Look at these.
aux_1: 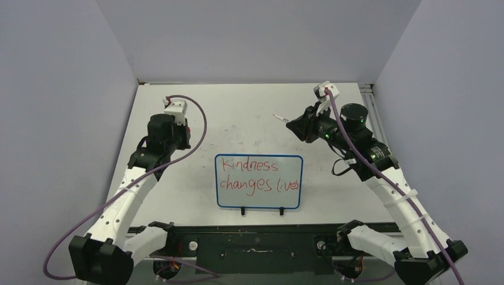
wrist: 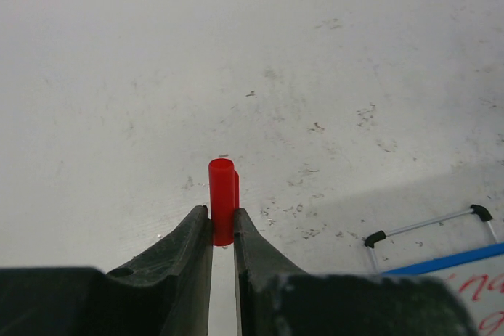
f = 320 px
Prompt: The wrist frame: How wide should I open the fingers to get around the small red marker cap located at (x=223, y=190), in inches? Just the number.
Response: 0.5

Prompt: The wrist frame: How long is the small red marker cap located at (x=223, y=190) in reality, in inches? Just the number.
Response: 1.6

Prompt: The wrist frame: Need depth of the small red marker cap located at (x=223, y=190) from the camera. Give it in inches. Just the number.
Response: 5.3

